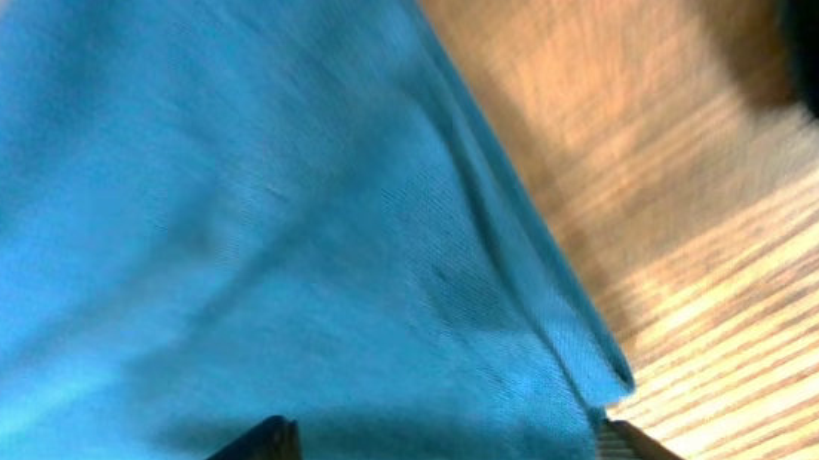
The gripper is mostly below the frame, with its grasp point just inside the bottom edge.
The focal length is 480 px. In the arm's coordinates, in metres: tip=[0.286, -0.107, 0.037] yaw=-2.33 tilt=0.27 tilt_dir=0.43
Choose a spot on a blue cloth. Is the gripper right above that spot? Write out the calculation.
Blue cloth: at (269, 251)
Spot straight below the gripper: (485, 343)
Offset right in the picture ≈ -0.065 m
Offset up in the picture ≈ 0.021 m
Picture right, in the arm's axes = (cos(yaw), sin(yaw)) = (cos(-2.33), sin(-2.33)) = (-0.688, -0.725)
Picture up, in the arm's axes = (-sin(yaw), cos(yaw)) = (0.725, -0.688)
Move = offset right × picture right + offset up × picture up = -0.065 × (-0.688, -0.725) + 0.021 × (0.725, -0.688) = (0.060, 0.033) m
Target = tip + move = (0.286, -0.107) + (0.060, 0.033) = (0.346, -0.074) m
Distance to move = √(0.060² + 0.033²) = 0.068 m
Lined up (within 0.02 m)? 0.068 ≥ 0.02, so no
